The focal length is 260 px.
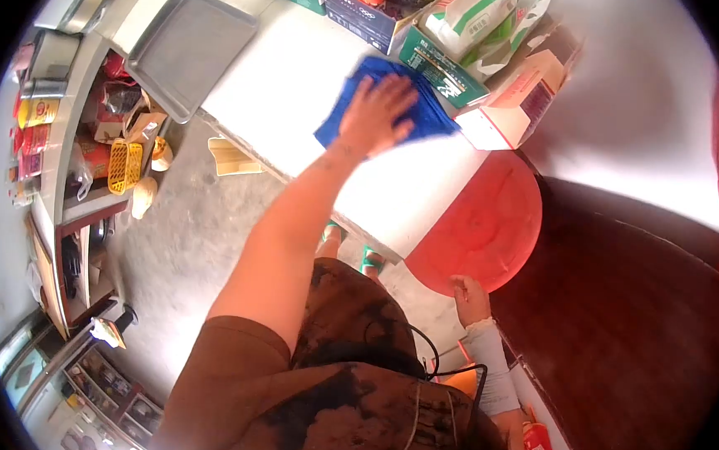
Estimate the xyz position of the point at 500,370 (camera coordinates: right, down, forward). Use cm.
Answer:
(26.6, 27.2, 37.0)

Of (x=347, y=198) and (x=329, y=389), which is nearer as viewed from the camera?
(x=329, y=389)

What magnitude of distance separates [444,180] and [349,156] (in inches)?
8.21

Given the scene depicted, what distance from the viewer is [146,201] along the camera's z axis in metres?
1.07

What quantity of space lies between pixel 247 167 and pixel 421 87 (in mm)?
959

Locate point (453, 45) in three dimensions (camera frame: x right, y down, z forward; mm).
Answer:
(141, -275, 300)

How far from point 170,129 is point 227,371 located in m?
1.45

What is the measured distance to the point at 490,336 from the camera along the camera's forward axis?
401 millimetres

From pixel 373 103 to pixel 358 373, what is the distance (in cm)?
43.0

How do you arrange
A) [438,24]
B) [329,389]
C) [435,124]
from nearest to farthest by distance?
[329,389] < [438,24] < [435,124]

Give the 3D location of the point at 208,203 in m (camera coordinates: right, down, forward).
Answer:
(-0.802, -0.118, 1.185)

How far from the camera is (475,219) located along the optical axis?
0.74 meters

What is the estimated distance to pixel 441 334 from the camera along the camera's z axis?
1.34 meters

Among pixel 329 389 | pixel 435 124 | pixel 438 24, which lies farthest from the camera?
pixel 435 124

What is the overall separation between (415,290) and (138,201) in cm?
167.5

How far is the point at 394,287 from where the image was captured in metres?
1.32

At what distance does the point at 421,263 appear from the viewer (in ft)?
2.50

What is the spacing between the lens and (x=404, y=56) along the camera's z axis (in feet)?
1.34

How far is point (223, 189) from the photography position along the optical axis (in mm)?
1166

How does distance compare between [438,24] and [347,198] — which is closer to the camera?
[438,24]

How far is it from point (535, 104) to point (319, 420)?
536 millimetres

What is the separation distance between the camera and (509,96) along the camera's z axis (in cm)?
28.8
